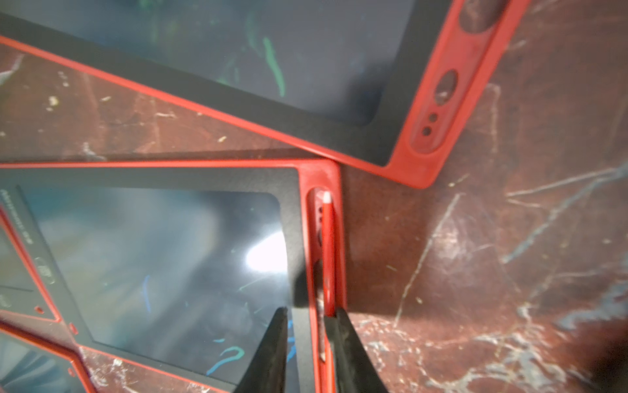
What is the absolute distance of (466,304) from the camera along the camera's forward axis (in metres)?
0.085

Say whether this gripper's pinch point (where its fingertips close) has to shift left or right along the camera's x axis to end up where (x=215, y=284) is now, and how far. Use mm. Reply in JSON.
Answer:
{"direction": "left", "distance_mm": 49}

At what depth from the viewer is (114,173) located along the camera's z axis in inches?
4.32

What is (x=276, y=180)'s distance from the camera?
0.086m

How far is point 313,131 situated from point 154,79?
0.219 ft

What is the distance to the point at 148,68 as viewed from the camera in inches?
3.38

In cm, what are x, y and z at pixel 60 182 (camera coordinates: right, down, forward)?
(-13.9, -0.6, 12.4)

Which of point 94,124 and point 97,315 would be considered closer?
point 94,124

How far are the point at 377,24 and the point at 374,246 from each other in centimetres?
6.9

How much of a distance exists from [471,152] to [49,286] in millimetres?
275

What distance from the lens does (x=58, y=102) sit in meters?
0.109

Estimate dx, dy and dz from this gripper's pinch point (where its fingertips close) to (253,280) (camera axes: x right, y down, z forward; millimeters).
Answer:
(-27, -11, 11)

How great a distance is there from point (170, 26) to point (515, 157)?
0.396 feet

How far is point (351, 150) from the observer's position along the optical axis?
75 millimetres

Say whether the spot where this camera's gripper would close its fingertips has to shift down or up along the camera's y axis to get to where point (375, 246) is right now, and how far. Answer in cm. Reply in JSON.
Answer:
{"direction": "up", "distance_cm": 3.1}

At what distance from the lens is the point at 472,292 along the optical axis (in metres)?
0.083

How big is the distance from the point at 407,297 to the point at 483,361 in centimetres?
4.0

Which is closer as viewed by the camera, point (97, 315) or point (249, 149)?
point (249, 149)

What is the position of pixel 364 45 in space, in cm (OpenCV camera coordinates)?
(1.6, -4.0, 6.5)

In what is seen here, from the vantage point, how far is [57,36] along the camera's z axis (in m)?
0.093

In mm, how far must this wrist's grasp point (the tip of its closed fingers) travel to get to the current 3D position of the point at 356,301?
22

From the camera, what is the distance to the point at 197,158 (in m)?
0.097

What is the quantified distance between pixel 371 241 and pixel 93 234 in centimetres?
15.8

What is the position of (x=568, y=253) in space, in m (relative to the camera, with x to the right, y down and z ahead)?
(0.083, 0.018, 0.070)

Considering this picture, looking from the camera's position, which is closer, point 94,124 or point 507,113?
point 507,113

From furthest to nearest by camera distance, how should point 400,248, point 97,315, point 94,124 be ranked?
point 97,315 → point 94,124 → point 400,248

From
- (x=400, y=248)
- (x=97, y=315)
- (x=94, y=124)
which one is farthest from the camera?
(x=97, y=315)
